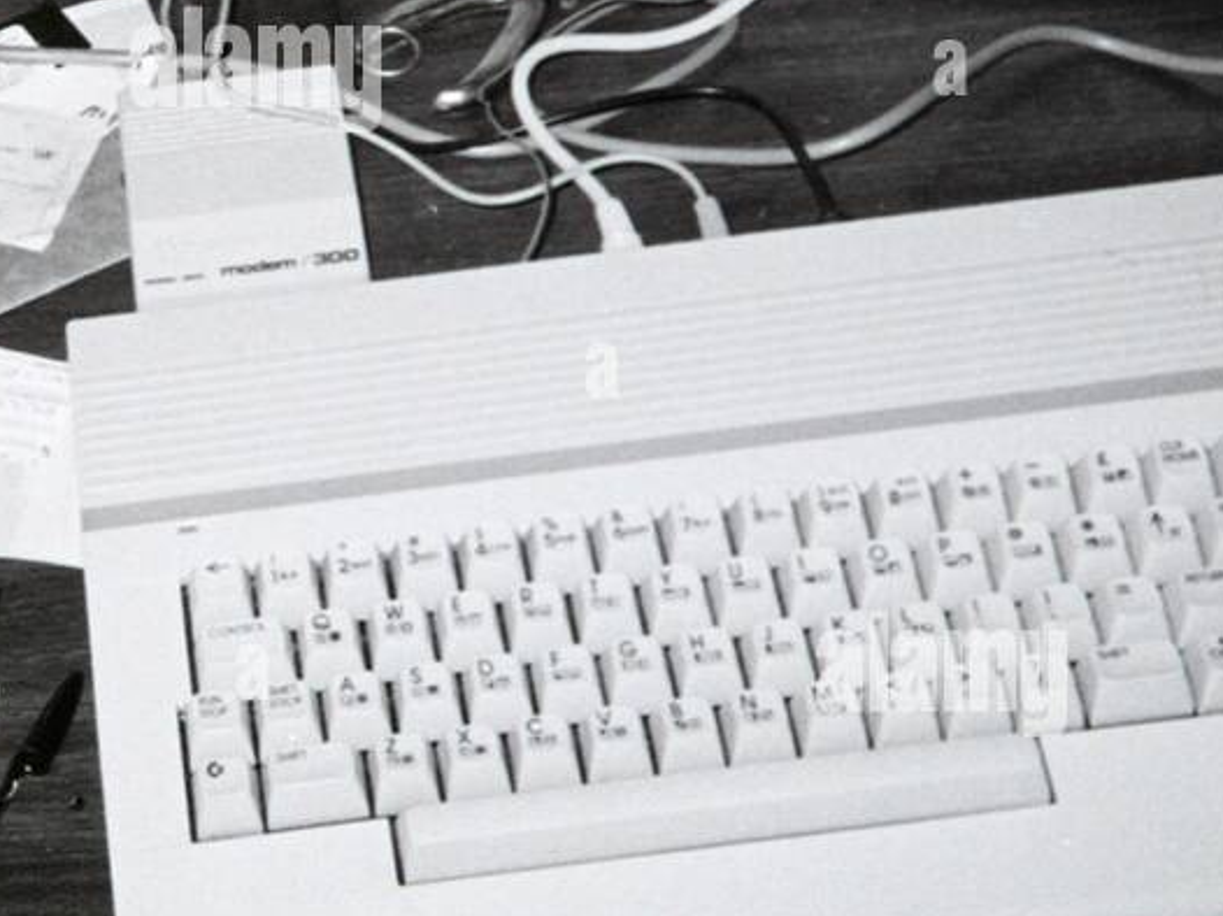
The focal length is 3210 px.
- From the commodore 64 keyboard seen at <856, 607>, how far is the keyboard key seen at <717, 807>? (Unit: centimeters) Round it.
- Roughly 7 cm in a straight line.
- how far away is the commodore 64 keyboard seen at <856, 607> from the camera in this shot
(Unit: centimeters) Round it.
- It's roughly 87 cm from the lens.
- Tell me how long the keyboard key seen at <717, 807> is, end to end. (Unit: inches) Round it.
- 7 in.
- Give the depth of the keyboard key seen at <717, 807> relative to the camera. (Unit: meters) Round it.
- Its depth is about 0.83 m.
